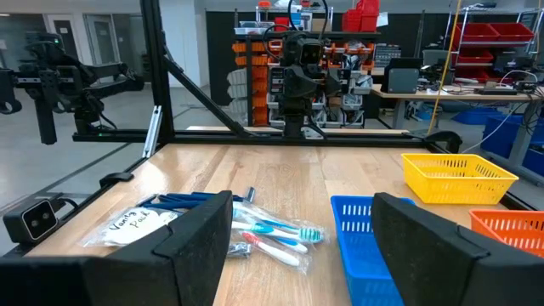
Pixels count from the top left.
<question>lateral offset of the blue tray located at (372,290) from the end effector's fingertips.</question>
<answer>Right 3.3 inches</answer>
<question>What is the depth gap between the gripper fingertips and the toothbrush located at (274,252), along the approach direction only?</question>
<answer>About 7.6 inches</answer>
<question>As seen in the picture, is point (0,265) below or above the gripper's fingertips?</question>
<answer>Below</answer>
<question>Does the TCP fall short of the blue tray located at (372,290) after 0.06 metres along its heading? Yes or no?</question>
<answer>Yes</answer>
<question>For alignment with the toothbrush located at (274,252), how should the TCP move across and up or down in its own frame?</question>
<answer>Left 0.3 inches / down 7.4 inches</answer>
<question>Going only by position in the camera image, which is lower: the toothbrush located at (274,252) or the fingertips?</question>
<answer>The toothbrush located at (274,252)</answer>
